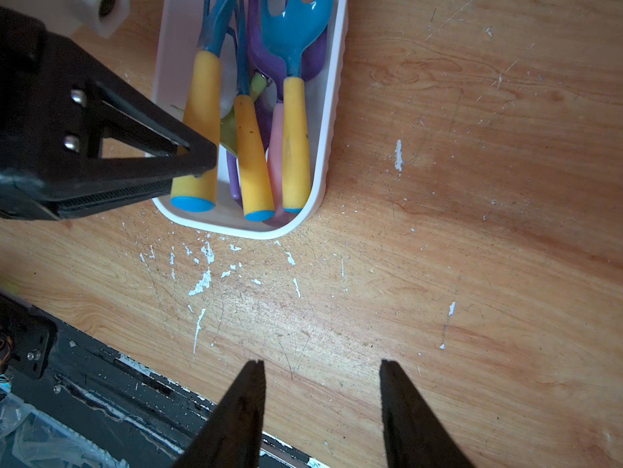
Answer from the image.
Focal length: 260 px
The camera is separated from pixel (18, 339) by 376 mm.
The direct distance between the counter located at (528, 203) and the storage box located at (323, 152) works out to 183 mm.
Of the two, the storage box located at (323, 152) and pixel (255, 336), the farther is pixel (255, 336).
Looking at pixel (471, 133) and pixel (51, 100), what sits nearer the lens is pixel (51, 100).
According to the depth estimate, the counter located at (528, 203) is 214 mm from the camera.
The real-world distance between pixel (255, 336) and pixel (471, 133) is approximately 284 mm.
